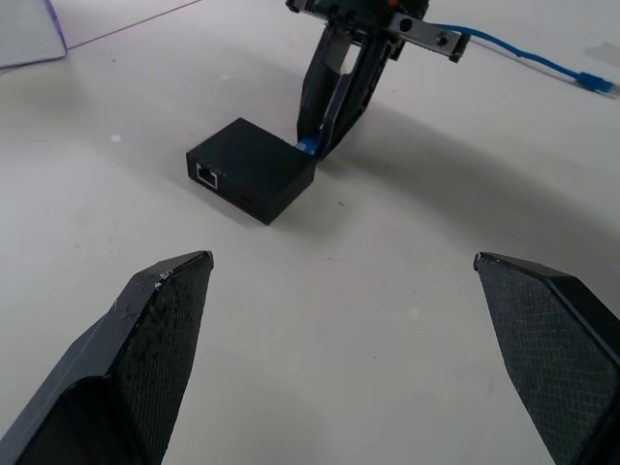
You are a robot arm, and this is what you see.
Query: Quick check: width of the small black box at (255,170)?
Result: 0.06 m
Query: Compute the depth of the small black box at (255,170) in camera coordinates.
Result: 0.20 m
